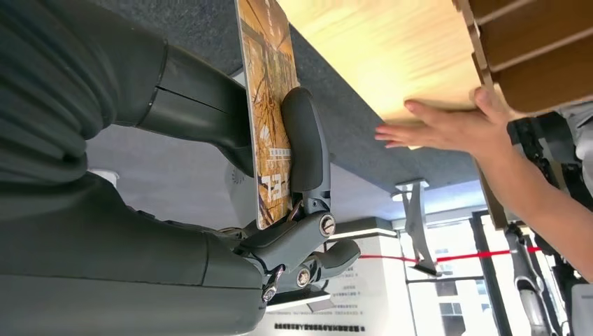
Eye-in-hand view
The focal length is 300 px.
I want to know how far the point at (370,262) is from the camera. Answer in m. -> roughly 5.69 m
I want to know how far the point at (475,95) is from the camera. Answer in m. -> roughly 0.39 m
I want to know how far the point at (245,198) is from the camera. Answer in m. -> roughly 1.27 m
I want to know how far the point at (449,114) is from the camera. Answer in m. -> roughly 0.42 m
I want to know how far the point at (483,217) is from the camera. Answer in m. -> roughly 5.61 m
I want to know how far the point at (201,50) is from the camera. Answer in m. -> roughly 1.32 m
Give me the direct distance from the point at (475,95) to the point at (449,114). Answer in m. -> roughly 0.04 m
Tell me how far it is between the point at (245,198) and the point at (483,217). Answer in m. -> roughly 5.78 m
